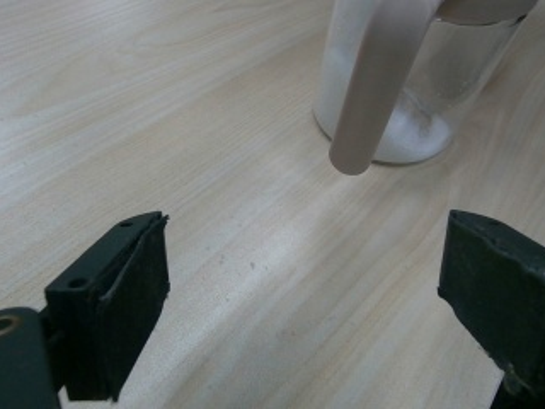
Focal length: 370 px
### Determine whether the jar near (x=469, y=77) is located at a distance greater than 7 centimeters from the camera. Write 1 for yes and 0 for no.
1

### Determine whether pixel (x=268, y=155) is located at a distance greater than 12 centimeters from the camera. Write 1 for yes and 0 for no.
1

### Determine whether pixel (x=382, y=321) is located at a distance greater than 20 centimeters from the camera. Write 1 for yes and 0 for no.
0

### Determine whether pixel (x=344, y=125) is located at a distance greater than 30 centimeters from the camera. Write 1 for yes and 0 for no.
0

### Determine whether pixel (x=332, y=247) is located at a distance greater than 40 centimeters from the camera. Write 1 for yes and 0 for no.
0

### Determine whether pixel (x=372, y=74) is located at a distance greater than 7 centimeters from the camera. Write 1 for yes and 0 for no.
1

